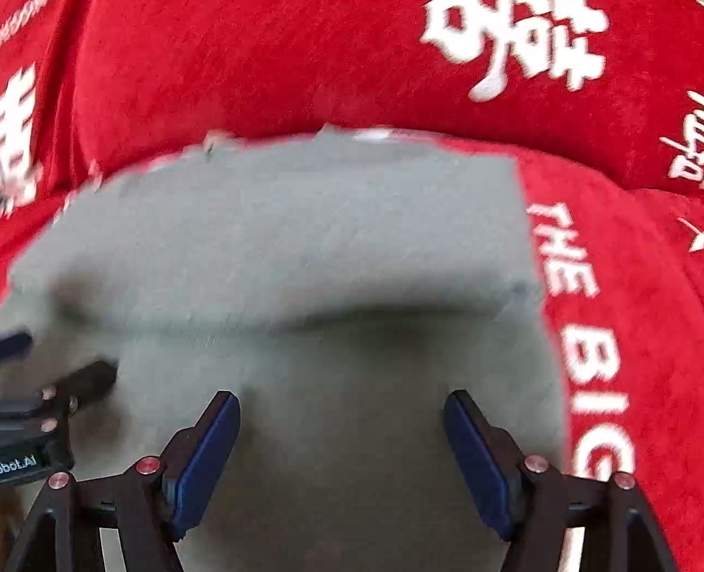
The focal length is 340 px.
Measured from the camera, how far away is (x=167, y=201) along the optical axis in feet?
0.843

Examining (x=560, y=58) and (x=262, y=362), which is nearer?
(x=262, y=362)

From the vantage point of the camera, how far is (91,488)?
5.6 cm

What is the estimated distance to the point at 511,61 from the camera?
0.239 meters

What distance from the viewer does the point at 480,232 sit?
0.172 m

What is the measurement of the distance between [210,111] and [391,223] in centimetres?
27.9

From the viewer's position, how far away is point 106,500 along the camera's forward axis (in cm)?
5.4

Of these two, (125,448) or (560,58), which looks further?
(560,58)

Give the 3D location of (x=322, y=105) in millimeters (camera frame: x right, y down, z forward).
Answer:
(-29, -187, 314)

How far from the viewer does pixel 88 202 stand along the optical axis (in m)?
0.287

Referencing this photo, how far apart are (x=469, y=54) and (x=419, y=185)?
0.165 meters

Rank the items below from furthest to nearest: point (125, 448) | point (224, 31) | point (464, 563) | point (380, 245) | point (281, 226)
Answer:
point (224, 31), point (281, 226), point (380, 245), point (125, 448), point (464, 563)

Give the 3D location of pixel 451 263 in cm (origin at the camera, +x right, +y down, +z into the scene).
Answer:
(4.8, -1.1, 15.8)

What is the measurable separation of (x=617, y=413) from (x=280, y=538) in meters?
0.149

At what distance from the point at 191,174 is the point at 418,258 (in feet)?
0.809

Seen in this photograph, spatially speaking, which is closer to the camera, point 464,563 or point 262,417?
point 464,563

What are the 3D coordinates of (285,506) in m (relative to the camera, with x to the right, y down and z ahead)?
(-0.023, 0.076, 0.098)

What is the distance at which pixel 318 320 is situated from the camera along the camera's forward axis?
150 millimetres

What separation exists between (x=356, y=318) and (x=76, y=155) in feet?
1.818

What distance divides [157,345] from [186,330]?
0.018 meters

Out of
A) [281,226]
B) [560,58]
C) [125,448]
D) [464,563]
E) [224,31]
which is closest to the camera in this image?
[464,563]

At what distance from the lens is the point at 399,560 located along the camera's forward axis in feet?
0.272

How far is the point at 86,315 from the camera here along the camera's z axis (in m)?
0.167
